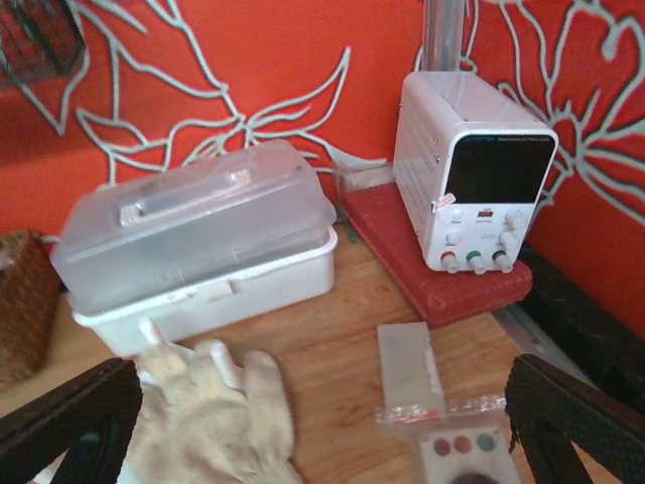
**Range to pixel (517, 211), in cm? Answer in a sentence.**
Looking through the camera, pixel (517, 211) is about 34.5 cm away.

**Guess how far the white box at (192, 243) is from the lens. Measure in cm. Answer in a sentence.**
In this image, the depth of the white box at (192, 243) is roughly 36.1 cm.

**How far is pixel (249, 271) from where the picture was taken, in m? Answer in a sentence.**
In camera coordinates, pixel (249, 271) has a depth of 0.386 m.

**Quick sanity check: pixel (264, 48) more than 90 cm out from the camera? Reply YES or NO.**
NO

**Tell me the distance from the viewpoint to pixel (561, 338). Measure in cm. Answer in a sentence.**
From the lens, pixel (561, 338) is about 37.3 cm away.

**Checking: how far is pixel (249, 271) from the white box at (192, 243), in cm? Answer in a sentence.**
The segment joining pixel (249, 271) and the white box at (192, 243) has a length of 6.1 cm.

